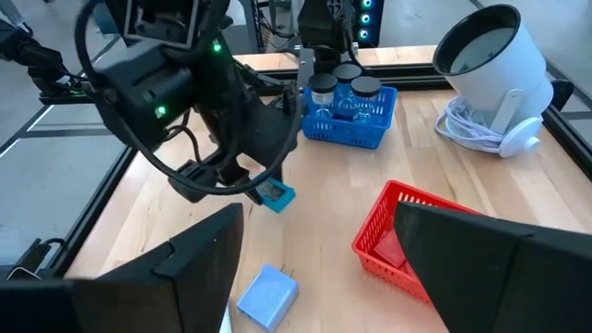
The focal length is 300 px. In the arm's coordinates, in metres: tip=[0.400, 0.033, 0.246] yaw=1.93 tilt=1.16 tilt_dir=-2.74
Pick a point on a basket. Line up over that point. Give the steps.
Basket: at (398, 192)
Spot straight below the gripper: below the picture
Error right in the picture ~ 0.100 m
Error up in the picture ~ 0.184 m
Picture right, in the arm's axes = (cos(yaw), sin(yaw)) = (cos(1.93), sin(1.93)) = (-0.352, 0.936)
Picture up, in the arm's axes = (-sin(yaw), cos(yaw)) = (-0.936, -0.352)
Move = error right * picture right + error up * picture up = 0.100 * (-0.352, 0.936) + 0.184 * (-0.936, -0.352) = (-0.207, 0.029) m
Goal = tip + move = (0.400, 0.033) + (-0.207, 0.029) = (0.193, 0.062) m
Distance to move = sqrt((-0.207)**2 + 0.029**2) = 0.209 m
Lined up already (within 0.02 m)? 0.209 >= 0.02, so no
